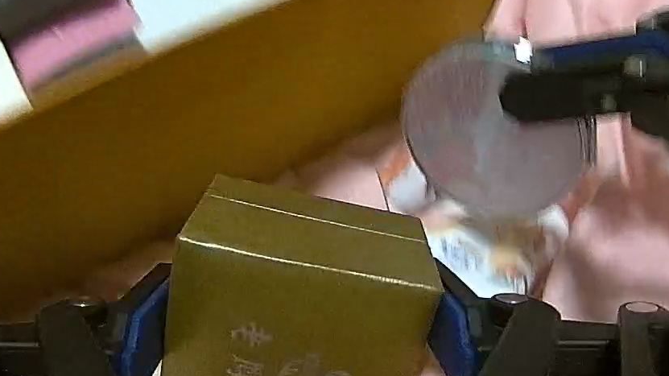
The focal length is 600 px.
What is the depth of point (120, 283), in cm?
24.5
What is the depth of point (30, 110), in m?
0.164
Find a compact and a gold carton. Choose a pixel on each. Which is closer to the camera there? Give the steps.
Compact: pixel (492, 133), depth ≈ 20.2 cm
Gold carton: pixel (299, 318), depth ≈ 11.9 cm
Comparison: 11.9 < 20.2
Closer: gold carton
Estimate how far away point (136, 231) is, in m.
0.243
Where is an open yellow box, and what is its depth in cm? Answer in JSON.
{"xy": [218, 109], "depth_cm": 21.9}
